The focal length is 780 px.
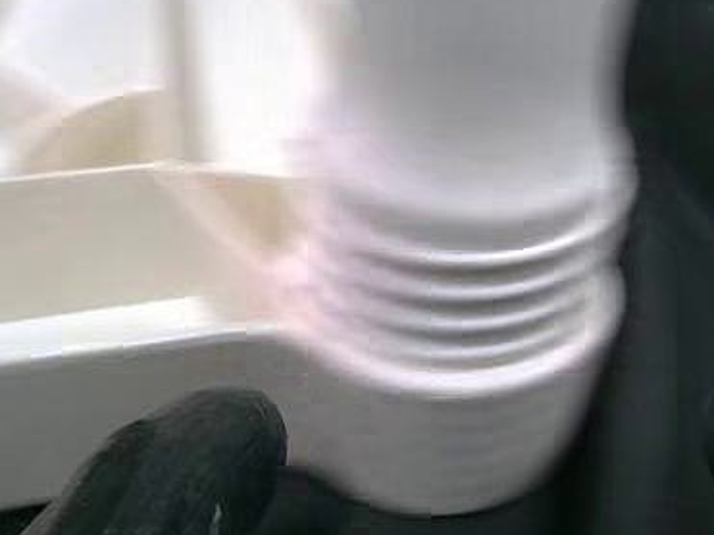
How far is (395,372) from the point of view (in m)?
0.11

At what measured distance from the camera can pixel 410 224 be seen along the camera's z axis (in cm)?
10.4

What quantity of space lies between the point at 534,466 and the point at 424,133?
2.25 inches

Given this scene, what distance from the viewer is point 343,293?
0.11 m

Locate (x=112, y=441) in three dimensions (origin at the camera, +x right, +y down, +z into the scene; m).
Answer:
(-0.024, 0.017, 0.078)

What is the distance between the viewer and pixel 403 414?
11.5cm

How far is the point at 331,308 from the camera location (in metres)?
0.12

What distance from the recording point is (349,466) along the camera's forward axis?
124 mm

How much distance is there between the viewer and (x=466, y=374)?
0.11 m

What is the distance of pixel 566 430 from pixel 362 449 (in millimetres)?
33

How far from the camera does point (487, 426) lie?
115mm

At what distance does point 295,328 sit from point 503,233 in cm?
3.4

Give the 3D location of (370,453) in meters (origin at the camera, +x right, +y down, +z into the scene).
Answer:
(0.002, 0.029, 0.121)

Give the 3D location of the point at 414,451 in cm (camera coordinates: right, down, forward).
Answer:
(0.9, 2.8, 11.8)

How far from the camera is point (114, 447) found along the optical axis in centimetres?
7.7
